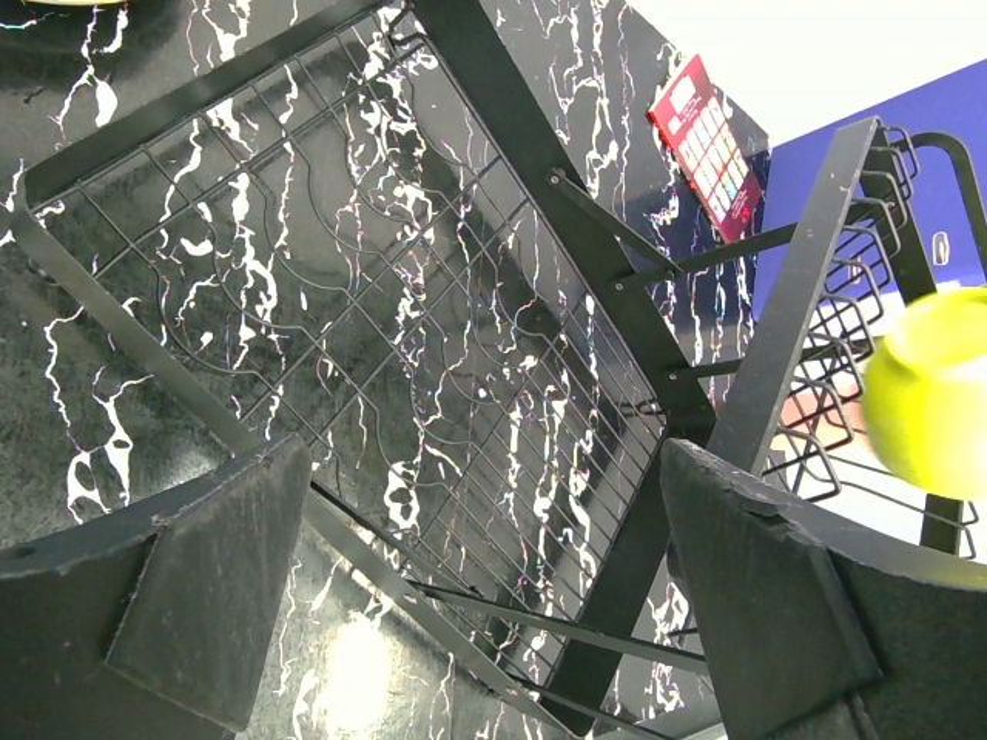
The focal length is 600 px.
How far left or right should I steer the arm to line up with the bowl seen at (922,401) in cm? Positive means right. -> 20.1
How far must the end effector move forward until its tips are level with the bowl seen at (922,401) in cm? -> 9.0
